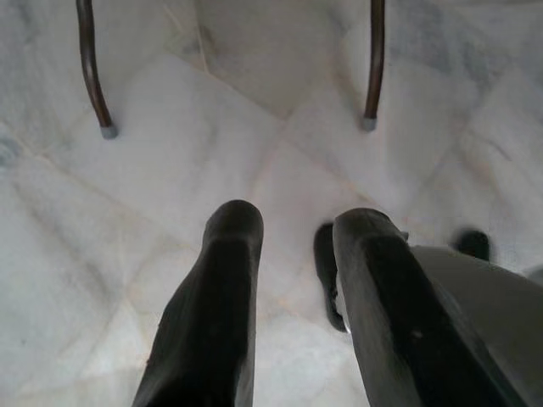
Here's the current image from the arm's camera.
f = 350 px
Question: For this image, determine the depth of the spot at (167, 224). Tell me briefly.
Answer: The distance between the lens and the spot at (167, 224) is 24.3 inches.

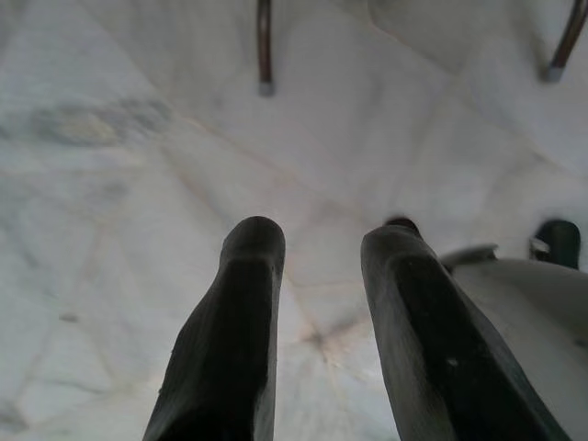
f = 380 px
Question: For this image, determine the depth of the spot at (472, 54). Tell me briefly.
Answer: The distance between the lens and the spot at (472, 54) is 23.3 inches.

